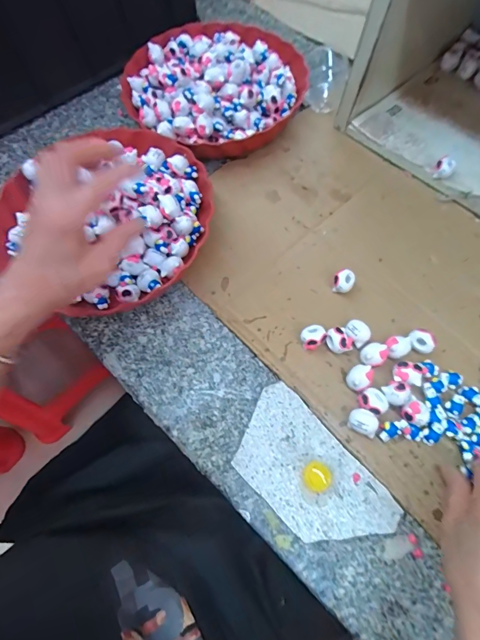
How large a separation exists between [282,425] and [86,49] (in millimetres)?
609

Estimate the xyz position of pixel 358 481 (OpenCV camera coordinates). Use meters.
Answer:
(0.108, 0.147, 0.330)

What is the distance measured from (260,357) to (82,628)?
0.25m

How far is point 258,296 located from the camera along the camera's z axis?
0.40 meters

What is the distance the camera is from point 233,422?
1.178ft

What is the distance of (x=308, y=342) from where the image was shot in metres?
0.36

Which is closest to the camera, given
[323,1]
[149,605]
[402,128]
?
[149,605]

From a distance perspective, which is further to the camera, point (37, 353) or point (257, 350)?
point (37, 353)

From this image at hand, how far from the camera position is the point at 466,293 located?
39.9 centimetres

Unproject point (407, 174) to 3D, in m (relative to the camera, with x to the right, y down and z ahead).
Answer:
(0.216, -0.187, 0.467)

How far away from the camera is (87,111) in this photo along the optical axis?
1.741ft

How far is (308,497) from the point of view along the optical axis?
325mm

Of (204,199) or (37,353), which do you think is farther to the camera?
(37,353)

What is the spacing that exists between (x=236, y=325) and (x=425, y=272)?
0.735ft

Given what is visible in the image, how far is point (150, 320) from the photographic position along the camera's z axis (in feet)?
1.32

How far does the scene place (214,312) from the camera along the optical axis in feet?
1.32

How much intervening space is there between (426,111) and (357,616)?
59.3cm

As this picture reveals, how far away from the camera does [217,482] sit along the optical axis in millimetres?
339

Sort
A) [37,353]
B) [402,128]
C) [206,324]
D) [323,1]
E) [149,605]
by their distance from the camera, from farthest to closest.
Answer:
[37,353] → [323,1] → [402,128] → [206,324] → [149,605]

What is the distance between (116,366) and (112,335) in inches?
1.42

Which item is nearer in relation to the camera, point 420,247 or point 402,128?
point 420,247

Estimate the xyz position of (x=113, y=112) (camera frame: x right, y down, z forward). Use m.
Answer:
(-0.184, -0.302, 0.529)

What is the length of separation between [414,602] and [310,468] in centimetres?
13.0
